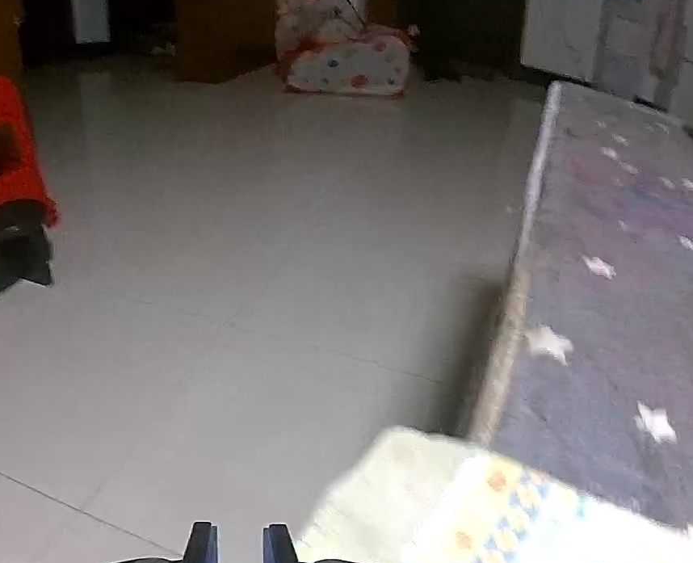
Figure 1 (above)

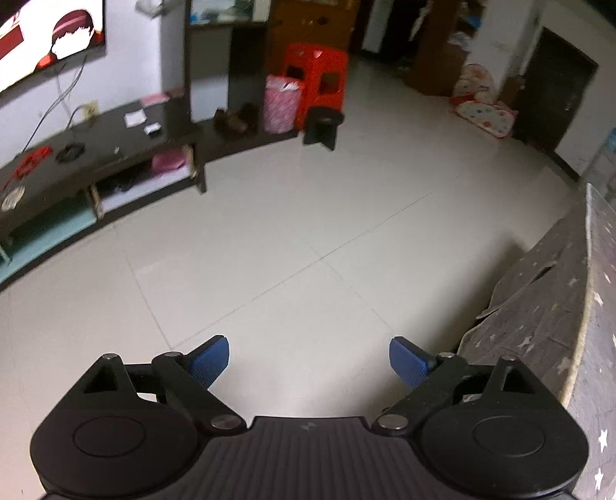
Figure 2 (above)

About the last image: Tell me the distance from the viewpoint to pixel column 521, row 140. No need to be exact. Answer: 3.0 metres
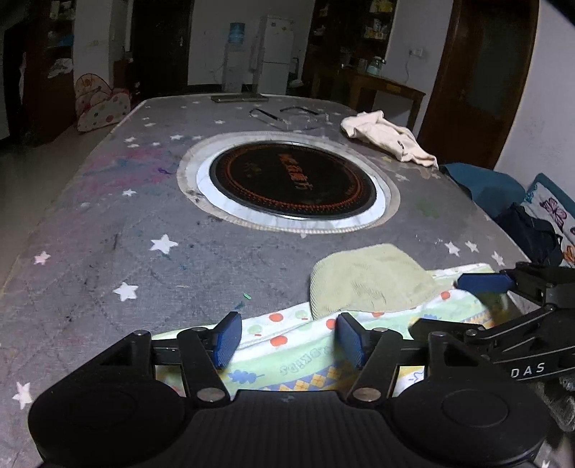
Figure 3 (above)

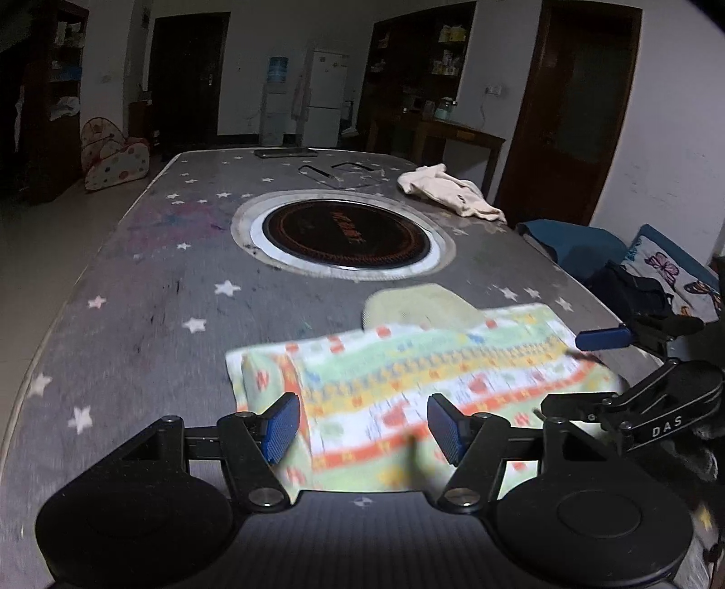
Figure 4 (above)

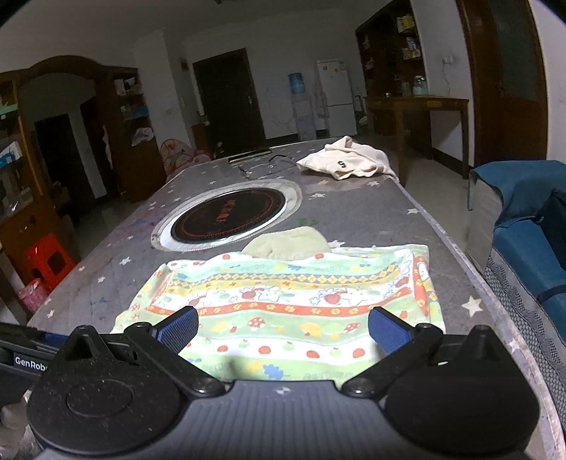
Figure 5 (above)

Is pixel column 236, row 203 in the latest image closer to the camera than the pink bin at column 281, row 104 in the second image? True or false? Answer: true
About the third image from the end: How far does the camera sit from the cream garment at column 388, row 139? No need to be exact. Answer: 0.5 metres
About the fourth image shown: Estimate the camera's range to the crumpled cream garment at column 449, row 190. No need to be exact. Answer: 0.6 metres
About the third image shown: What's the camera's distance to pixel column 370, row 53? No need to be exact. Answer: 2.5 metres
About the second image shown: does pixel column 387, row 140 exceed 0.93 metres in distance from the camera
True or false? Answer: true
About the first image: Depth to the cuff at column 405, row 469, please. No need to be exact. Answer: 0.2 metres
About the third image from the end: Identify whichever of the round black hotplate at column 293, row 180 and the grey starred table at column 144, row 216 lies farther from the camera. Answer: the round black hotplate
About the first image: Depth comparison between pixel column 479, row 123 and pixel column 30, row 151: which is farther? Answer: pixel column 479, row 123
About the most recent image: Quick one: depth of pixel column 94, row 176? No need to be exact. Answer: 3.8 metres
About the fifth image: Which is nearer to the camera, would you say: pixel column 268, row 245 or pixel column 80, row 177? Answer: pixel column 268, row 245
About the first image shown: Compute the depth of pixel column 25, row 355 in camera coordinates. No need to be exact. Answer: 1.2 metres
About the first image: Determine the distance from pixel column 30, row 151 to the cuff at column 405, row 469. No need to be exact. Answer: 1.8 metres
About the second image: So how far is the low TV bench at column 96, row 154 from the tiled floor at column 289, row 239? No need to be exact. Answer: 0.8 metres
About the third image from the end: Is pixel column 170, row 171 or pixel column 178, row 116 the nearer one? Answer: pixel column 170, row 171
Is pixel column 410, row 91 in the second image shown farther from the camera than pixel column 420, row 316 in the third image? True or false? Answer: true
